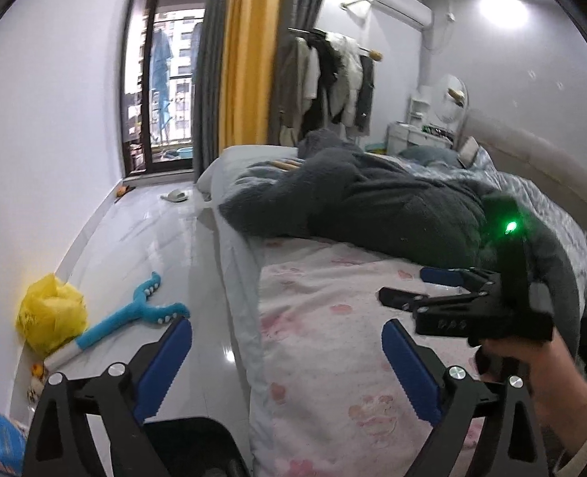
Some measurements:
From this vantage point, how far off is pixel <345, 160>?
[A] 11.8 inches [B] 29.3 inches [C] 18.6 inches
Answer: C
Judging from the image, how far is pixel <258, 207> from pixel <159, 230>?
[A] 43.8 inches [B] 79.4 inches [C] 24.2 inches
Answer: A
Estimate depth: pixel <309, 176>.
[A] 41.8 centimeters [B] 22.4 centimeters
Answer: A
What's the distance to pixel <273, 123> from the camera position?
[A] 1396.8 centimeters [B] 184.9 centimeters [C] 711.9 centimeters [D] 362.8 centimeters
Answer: B
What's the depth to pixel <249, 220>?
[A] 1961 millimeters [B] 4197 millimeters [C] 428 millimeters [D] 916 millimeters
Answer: C
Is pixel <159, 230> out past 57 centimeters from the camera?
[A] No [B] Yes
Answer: B
